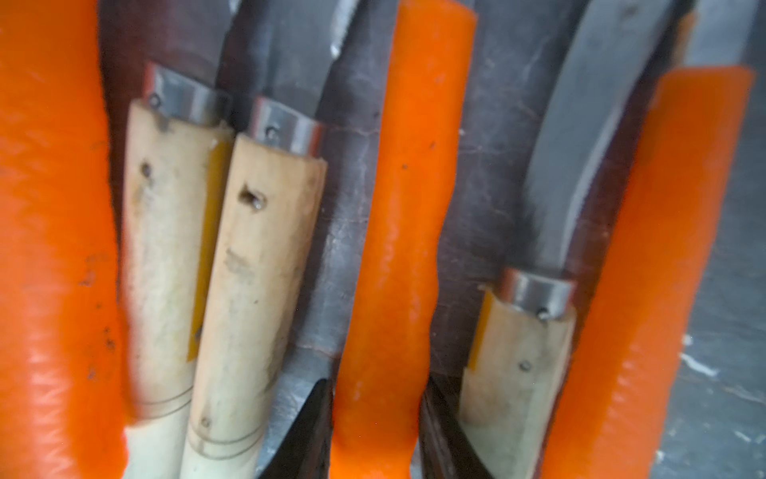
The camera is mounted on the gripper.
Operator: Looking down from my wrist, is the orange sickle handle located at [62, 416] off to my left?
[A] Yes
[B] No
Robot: [A]
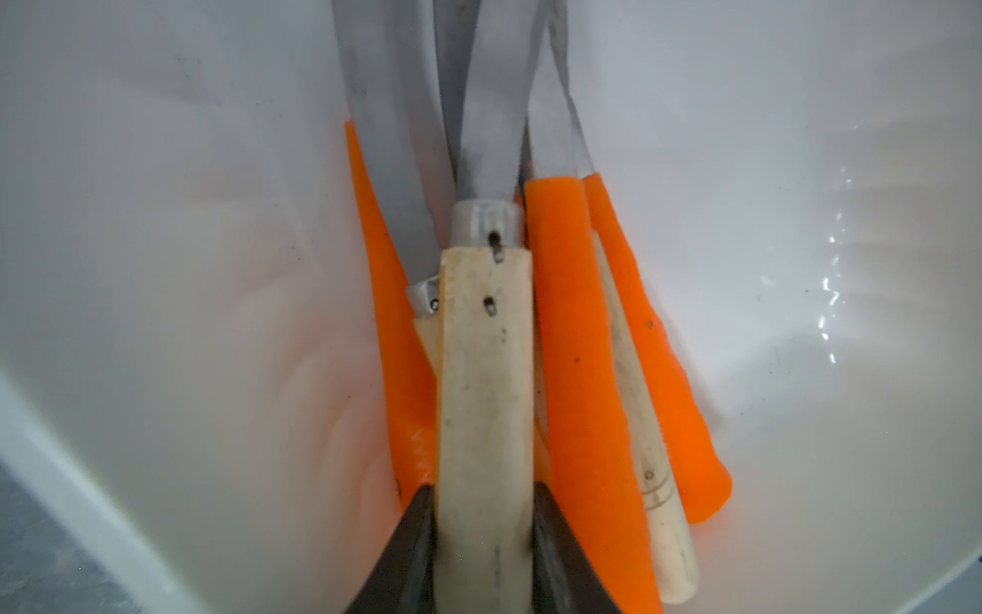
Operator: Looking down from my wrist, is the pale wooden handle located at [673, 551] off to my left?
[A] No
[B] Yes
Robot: [A]
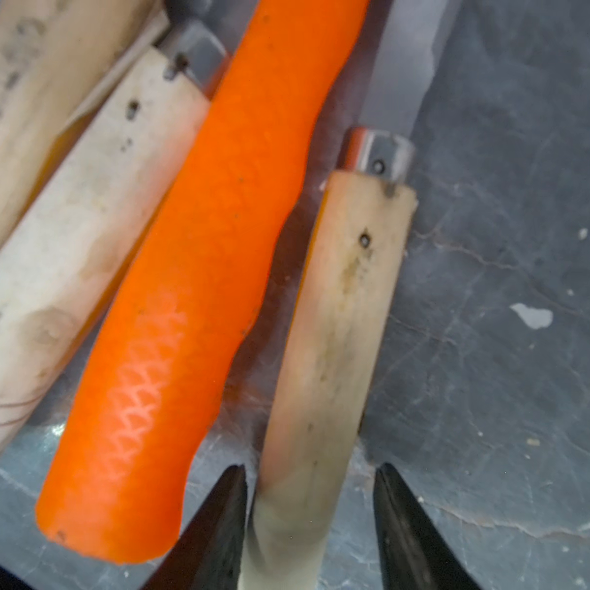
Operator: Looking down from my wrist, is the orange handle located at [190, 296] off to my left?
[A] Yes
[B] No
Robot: [A]
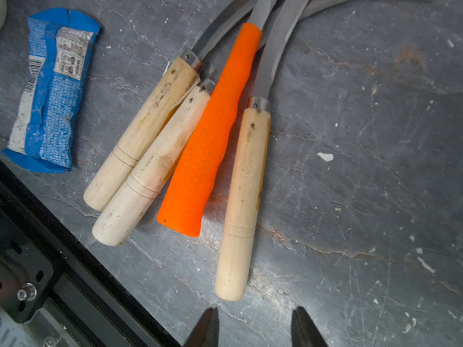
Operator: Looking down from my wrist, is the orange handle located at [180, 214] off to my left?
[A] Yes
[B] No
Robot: [A]
